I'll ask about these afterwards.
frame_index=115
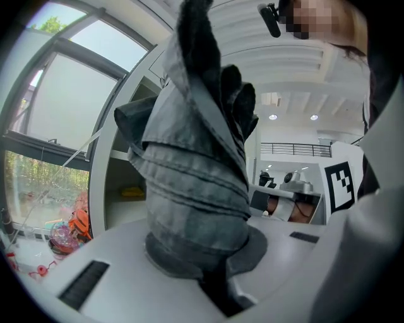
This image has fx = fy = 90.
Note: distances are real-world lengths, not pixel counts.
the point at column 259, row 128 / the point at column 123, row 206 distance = 59.5cm
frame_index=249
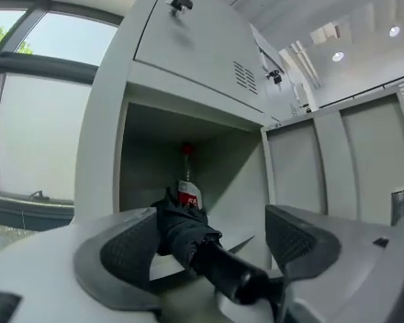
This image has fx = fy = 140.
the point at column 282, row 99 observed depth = 35.3cm
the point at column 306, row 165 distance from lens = 20.6cm
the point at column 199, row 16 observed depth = 19.1cm
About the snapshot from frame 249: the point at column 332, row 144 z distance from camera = 16.3cm
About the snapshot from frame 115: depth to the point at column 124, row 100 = 16.2cm
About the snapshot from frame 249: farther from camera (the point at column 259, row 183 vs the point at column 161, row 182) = the point at column 161, row 182
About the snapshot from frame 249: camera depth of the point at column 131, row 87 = 12.5cm
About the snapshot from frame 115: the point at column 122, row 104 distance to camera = 16.1cm
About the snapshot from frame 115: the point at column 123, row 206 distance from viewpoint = 31.1cm
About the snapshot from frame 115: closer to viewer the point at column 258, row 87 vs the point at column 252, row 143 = the point at column 252, row 143
